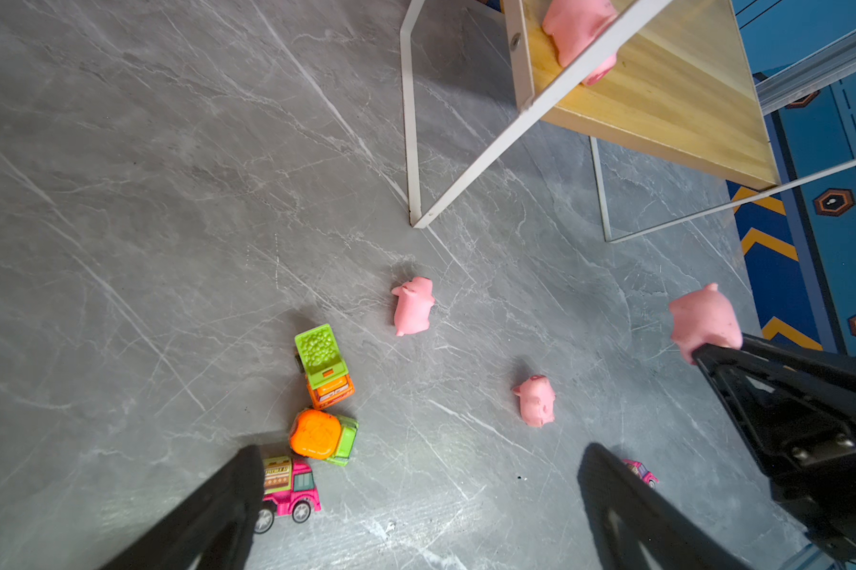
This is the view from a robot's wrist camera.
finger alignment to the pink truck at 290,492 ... Left 82 millimeters, down 115 millimeters.
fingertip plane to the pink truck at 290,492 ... 64 millimeters.
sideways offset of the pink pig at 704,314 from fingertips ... Right 175 millimeters.
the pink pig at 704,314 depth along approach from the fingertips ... 105 millimeters.
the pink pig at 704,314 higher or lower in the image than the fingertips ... Higher.
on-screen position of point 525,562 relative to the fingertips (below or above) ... Below.
